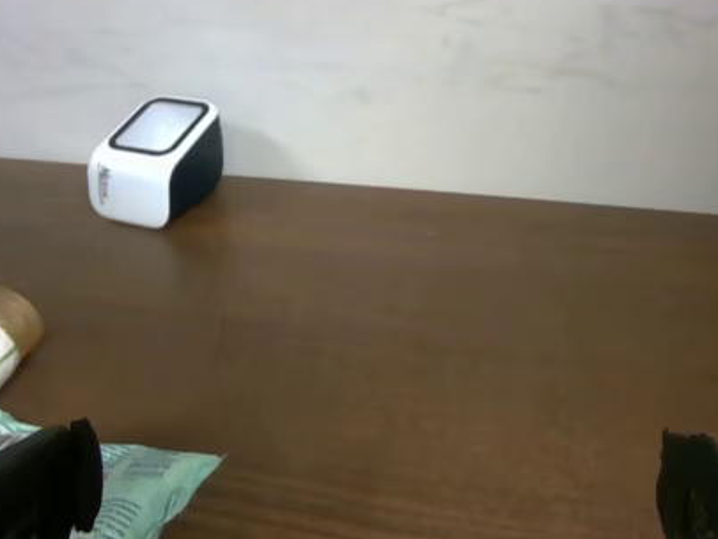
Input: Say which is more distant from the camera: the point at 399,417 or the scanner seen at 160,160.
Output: The scanner seen at 160,160, it's more distant.
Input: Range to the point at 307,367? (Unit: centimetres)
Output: Its depth is about 37.4 cm.
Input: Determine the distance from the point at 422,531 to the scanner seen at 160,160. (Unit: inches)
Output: Best guess: 15.3 in.
